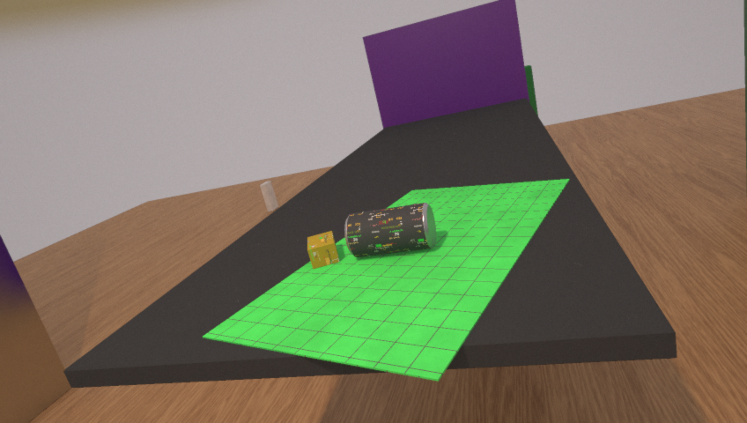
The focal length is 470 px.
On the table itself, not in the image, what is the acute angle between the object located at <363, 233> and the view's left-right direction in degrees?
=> 15
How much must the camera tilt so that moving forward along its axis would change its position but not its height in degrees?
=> 16
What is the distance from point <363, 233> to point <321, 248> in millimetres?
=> 74
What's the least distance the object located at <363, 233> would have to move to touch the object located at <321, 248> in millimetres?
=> 24
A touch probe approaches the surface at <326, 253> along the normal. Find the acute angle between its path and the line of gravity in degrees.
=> 90
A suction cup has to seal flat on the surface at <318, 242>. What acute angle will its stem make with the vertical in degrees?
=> 2
